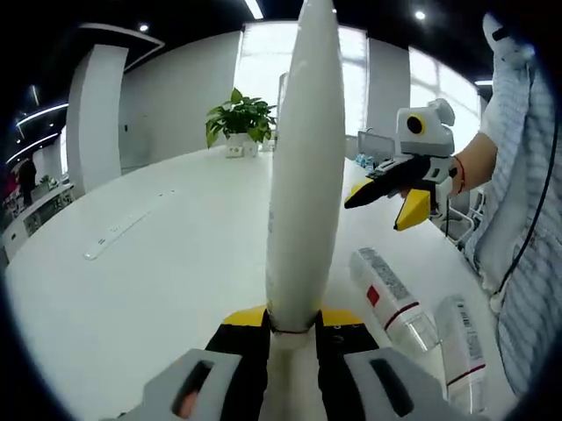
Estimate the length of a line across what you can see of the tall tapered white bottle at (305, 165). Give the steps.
True size ≈ 2.5 cm
Endpoints: (273, 163), (342, 169)
Apparent size = sqrt((342 - 273)^2 + (169 - 163)^2) = 69 px
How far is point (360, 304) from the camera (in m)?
0.14
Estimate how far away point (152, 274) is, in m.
0.15
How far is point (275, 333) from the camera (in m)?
0.09
